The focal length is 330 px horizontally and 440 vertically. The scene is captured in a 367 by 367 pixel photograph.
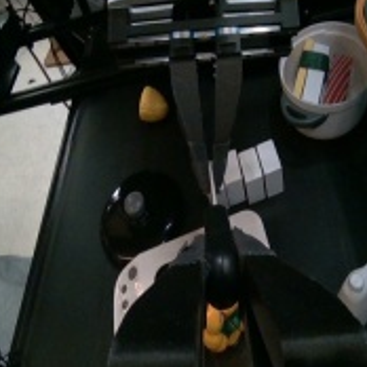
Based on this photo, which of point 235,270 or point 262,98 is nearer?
point 235,270

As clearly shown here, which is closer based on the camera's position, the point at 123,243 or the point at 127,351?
the point at 127,351

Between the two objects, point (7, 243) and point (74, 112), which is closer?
point (74, 112)

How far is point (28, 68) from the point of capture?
2099 mm

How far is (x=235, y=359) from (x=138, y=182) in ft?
0.811

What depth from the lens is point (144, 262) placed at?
15.59 inches

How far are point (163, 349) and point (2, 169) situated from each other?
223.6 cm

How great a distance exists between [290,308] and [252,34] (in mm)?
220

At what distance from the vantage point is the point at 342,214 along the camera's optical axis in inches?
14.98

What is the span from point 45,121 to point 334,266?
6.892 ft

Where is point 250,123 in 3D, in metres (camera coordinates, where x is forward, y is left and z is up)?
(0.500, -0.101, 0.068)

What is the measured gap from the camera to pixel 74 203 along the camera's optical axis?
0.531 m

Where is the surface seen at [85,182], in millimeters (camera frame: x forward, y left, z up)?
(548, 159, 1)

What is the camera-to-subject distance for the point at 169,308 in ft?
0.281

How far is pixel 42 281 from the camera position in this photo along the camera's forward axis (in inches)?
18.67

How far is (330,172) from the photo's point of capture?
414mm

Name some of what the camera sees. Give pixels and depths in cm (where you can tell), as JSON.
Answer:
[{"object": "bowl", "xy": [328, 70], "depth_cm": 43.7}, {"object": "handle", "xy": [214, 188]}]

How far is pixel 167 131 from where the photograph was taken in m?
0.547
